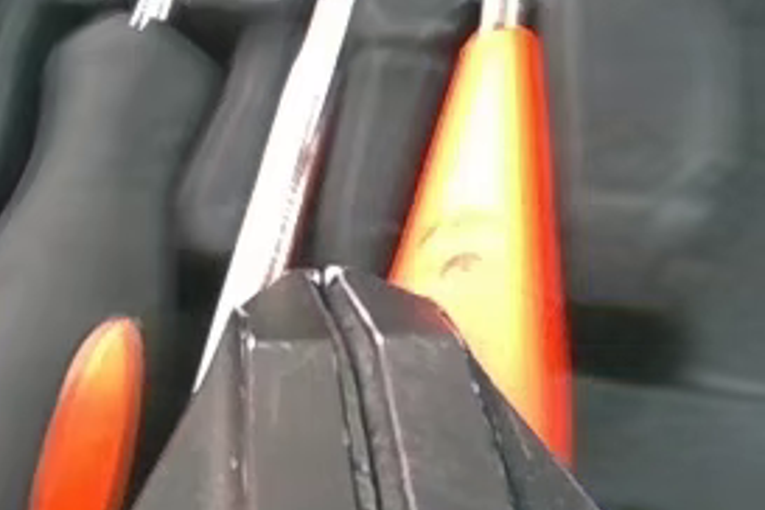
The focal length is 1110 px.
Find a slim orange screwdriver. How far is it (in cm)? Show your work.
Position in the image: (483, 236)
Endpoints: (413, 201), (555, 190)
Size in the image = √((555 − 413)² + (201 − 190)²) = 142 px
Actual size ≈ 1.4 cm
Depth = focal length × actual size / size in the image = 1110 × 1.4 / 142 = 10.9 cm
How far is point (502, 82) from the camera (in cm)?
12.0
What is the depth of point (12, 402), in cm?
10.2
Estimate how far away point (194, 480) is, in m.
0.068
